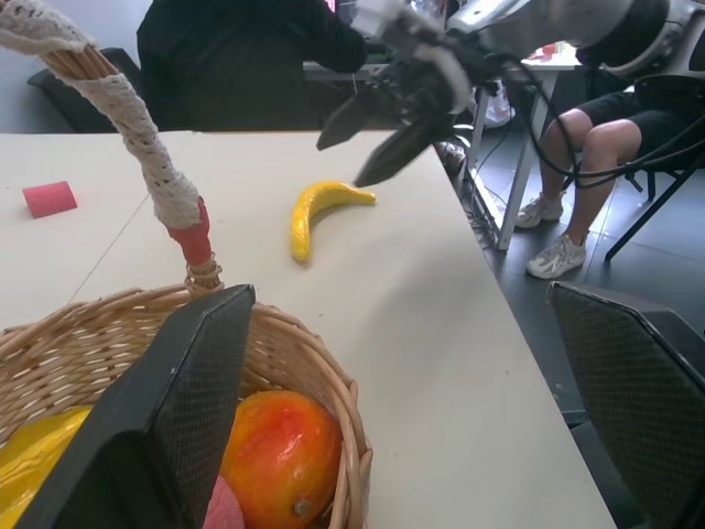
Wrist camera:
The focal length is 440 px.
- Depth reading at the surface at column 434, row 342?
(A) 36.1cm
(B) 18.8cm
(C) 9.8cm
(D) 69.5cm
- (A) 36.1cm
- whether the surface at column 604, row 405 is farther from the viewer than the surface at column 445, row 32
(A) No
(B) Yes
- (A) No
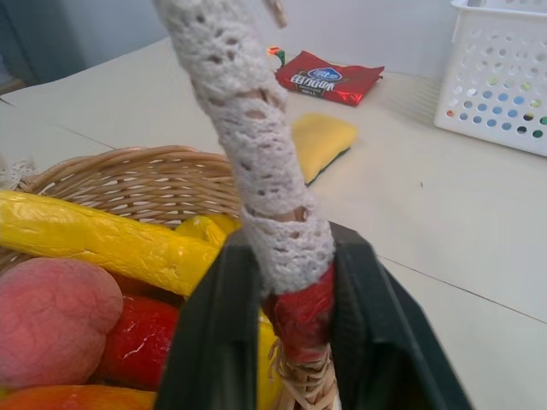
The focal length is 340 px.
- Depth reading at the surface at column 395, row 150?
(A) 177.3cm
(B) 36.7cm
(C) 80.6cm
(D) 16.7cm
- (B) 36.7cm
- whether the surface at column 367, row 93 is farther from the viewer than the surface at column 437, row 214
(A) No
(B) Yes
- (B) Yes
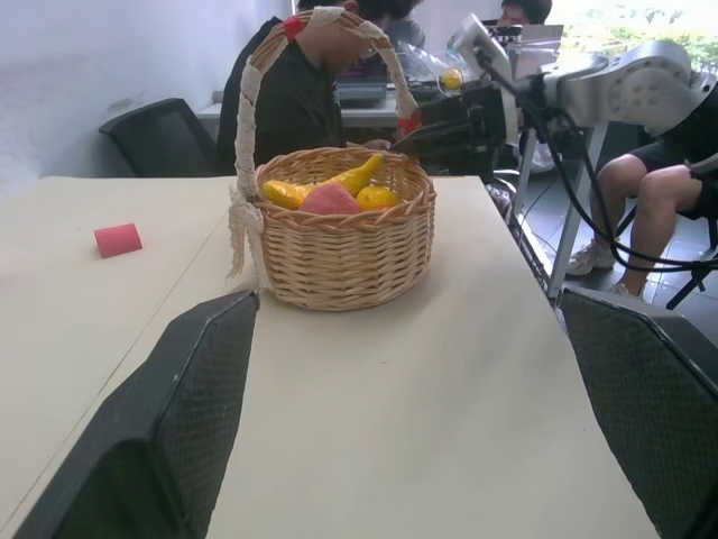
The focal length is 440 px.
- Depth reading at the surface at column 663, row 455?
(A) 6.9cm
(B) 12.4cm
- (A) 6.9cm
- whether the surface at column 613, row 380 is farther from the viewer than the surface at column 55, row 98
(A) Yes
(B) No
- (B) No
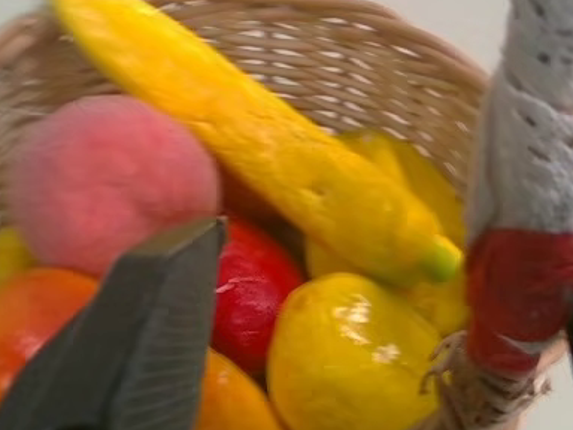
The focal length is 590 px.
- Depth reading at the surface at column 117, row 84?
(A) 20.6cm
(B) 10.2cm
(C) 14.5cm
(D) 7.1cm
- (A) 20.6cm
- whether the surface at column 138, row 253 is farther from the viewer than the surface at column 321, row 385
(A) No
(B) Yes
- (A) No
